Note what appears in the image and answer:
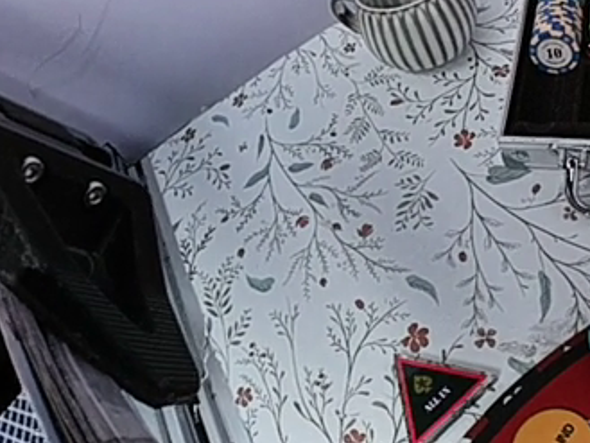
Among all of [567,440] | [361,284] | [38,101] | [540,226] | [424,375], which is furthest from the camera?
[38,101]

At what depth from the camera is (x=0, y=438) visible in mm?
120

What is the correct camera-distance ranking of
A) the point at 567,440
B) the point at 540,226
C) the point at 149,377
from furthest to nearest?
the point at 540,226 > the point at 567,440 > the point at 149,377

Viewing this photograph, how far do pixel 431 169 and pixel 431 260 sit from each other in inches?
3.11

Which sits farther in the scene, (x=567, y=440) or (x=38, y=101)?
(x=38, y=101)

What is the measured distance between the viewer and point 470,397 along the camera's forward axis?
33.7cm

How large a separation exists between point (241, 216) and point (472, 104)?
21.2 cm

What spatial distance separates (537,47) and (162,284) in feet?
1.260

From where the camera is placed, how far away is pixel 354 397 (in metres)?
0.381

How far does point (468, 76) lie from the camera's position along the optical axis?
1.599 ft

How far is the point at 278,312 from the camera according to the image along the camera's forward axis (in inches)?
17.54

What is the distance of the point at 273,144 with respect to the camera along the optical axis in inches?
21.63

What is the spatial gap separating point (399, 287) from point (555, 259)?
4.20 inches

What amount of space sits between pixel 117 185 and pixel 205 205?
0.390m

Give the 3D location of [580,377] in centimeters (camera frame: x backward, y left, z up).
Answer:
(-31.7, -16.3, -9.0)

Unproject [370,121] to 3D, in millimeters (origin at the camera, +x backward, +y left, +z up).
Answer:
(-509, -63, 85)

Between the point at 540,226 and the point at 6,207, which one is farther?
the point at 540,226

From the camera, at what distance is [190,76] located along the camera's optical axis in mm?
667

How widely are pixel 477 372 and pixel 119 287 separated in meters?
0.268

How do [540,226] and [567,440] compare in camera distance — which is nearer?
[567,440]

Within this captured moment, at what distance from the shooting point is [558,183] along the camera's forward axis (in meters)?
0.394

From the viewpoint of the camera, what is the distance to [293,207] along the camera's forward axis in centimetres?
49.5

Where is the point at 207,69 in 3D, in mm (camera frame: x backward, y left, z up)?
(-666, 99, 170)
